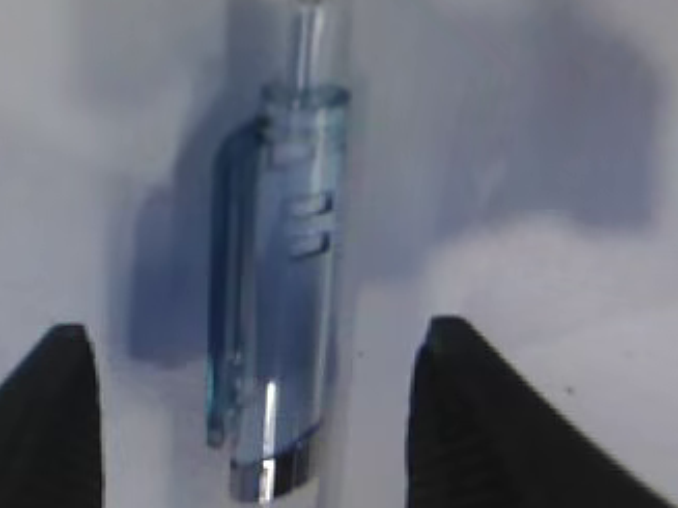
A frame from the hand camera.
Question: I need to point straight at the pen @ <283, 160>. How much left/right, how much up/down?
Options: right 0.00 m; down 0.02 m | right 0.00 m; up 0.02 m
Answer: right 0.00 m; up 0.02 m

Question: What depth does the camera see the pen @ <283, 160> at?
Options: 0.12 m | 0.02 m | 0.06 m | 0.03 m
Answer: 0.12 m

